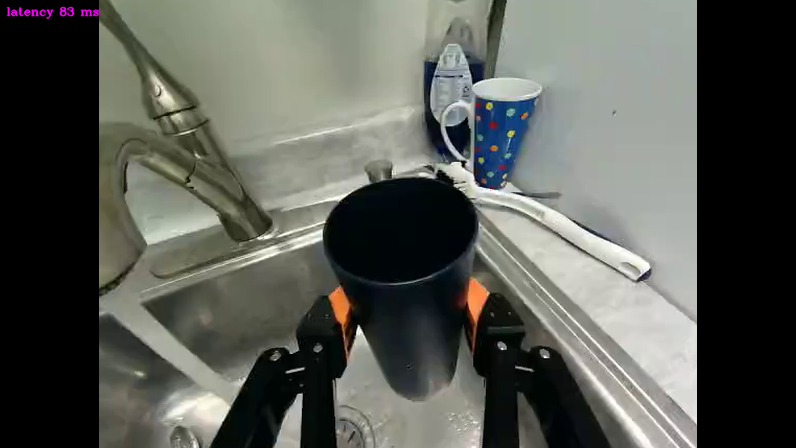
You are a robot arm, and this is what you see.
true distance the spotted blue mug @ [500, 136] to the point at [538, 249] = 157 millimetres
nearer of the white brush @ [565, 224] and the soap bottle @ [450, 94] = the white brush
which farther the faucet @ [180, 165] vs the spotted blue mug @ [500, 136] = the spotted blue mug
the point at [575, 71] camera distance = 283 millimetres
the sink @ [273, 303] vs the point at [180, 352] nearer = the point at [180, 352]
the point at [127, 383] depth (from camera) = 308 millimetres
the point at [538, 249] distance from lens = 308 millimetres
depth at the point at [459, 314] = 122 millimetres
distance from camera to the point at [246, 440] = 83 millimetres
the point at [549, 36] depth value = 302 millimetres
